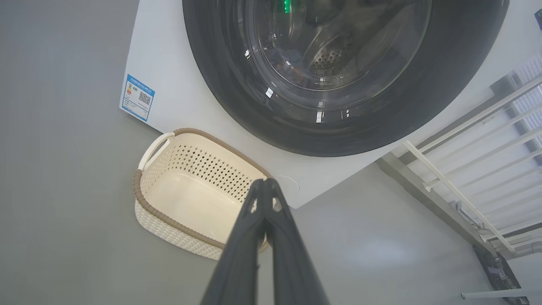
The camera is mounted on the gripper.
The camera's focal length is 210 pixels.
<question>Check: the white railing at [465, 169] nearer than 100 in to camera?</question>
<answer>Yes</answer>
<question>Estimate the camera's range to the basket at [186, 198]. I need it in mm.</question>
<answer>489</answer>
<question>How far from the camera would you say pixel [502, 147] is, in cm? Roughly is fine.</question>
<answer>118</answer>
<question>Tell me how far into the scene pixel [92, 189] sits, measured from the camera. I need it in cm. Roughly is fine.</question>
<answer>38</answer>
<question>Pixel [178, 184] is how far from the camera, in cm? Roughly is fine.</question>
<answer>50</answer>
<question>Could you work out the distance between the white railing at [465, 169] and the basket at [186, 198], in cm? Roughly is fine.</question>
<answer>172</answer>
